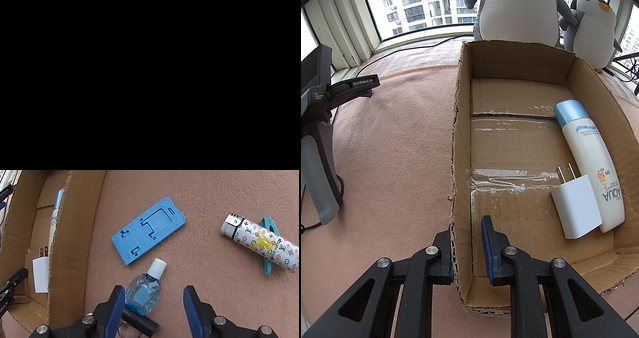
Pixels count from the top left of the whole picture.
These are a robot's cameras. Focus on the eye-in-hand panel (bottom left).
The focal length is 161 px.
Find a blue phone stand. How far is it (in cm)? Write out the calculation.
Pixel: (147, 231)
Endpoints: (117, 252), (177, 208)
Size in the image = √((177 − 117)² + (252 − 208)²) = 74 px
True size ≈ 7.7 cm
Distance = focal length × true size ÷ size in the image = 161 × 7.7 ÷ 74 = 16.8 cm
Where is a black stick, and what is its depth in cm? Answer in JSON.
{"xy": [140, 323], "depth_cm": 14.3}
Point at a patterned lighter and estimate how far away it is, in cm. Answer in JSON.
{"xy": [261, 243], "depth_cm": 11.6}
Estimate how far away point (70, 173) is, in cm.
13.2
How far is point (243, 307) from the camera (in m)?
0.129
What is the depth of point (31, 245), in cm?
23.1
